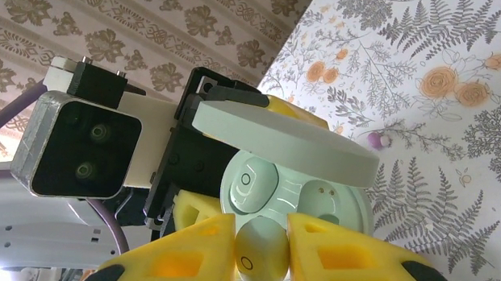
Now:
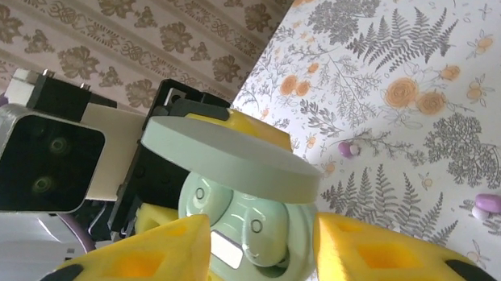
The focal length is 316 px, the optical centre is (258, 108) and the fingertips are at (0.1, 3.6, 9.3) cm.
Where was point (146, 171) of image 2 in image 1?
[180, 158]
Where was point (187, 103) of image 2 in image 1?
[223, 90]
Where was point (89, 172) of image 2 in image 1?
[126, 159]
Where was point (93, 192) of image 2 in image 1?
[128, 179]
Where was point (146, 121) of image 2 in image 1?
[178, 109]
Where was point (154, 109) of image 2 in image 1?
[187, 96]
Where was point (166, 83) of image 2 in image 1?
[198, 71]
